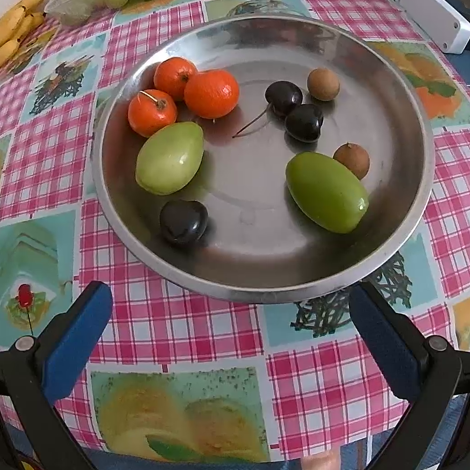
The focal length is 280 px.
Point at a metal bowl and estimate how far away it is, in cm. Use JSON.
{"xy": [261, 251], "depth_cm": 17.0}
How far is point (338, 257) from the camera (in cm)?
15.0
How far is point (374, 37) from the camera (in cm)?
23.0
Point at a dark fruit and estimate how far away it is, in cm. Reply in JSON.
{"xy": [183, 220], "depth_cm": 16.0}
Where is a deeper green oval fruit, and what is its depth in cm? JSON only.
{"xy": [330, 195], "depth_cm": 14.4}
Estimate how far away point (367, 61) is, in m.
0.19
